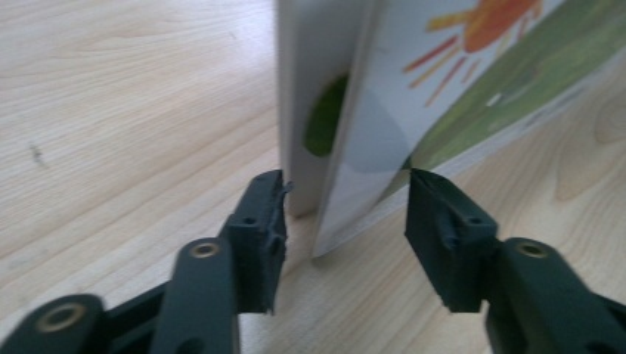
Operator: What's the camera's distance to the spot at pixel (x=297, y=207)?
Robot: Maybe 12.4cm.
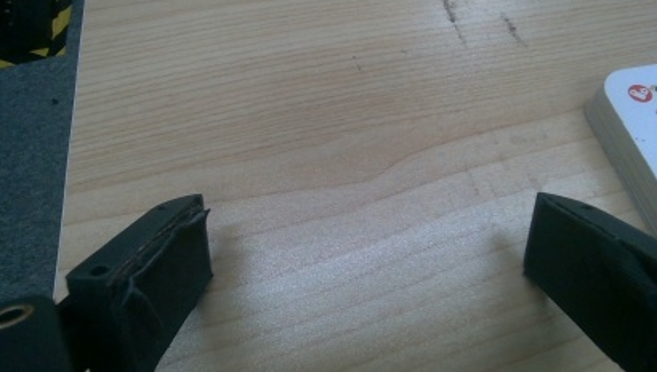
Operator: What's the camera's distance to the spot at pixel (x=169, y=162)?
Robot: Maybe 11.7cm.
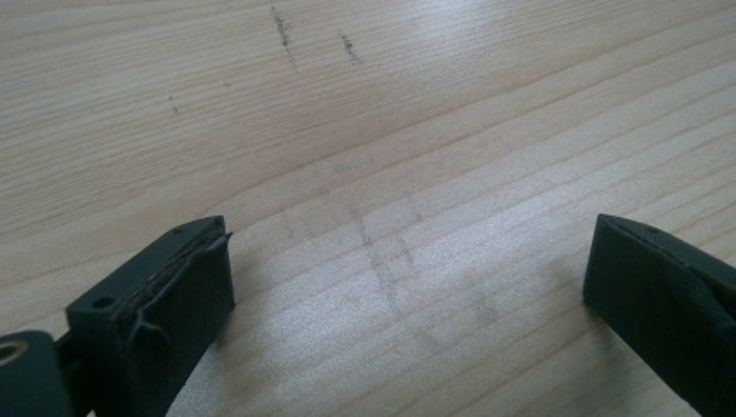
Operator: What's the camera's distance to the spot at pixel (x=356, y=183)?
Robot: Maybe 11.3cm.
